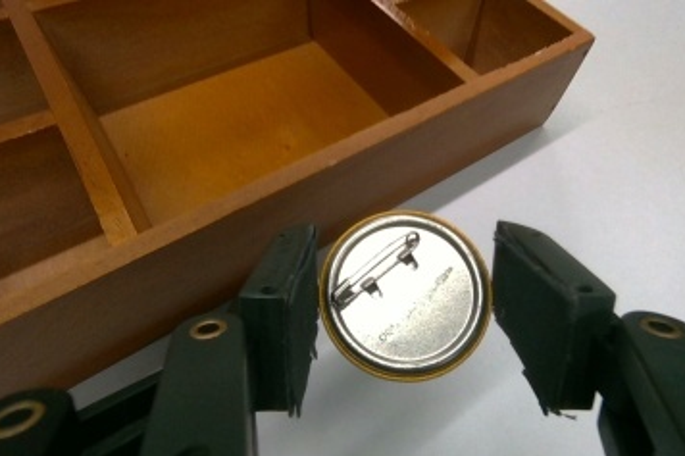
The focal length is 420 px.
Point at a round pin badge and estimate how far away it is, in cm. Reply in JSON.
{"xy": [405, 295], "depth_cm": 9.3}
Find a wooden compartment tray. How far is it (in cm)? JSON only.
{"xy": [176, 126], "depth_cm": 19.8}
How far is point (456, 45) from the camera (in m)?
0.219
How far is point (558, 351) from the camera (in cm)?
7.2
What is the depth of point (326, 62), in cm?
22.9
